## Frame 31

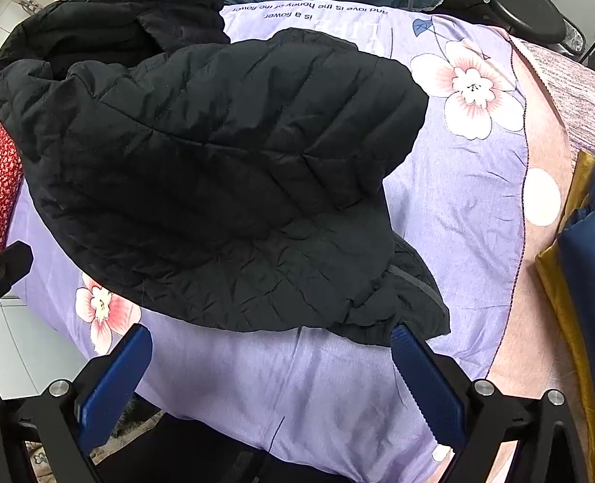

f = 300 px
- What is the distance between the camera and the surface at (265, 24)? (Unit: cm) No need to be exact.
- approximately 51 cm
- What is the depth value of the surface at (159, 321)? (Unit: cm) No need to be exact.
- approximately 46 cm
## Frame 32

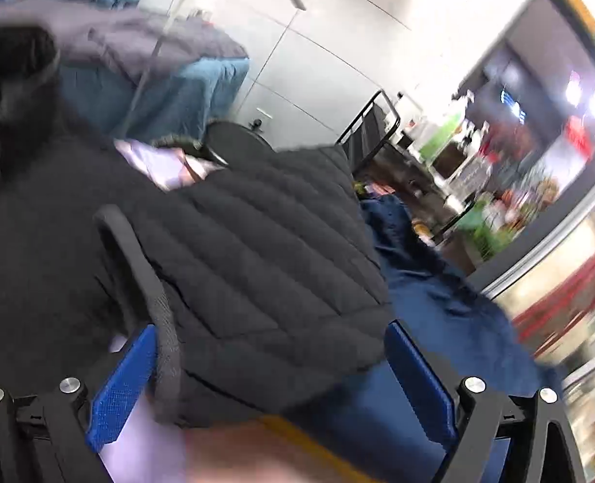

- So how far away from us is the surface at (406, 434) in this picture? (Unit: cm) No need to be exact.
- approximately 18 cm
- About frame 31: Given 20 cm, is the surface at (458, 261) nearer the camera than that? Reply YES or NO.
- NO
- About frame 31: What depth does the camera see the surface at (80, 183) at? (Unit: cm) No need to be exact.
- approximately 14 cm
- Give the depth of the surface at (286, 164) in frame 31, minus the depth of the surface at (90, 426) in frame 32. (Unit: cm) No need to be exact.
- 17 cm
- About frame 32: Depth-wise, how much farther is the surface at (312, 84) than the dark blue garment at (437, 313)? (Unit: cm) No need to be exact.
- approximately 89 cm
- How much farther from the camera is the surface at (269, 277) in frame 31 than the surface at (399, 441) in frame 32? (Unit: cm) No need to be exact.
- 10 cm
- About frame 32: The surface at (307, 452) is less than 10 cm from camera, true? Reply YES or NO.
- NO
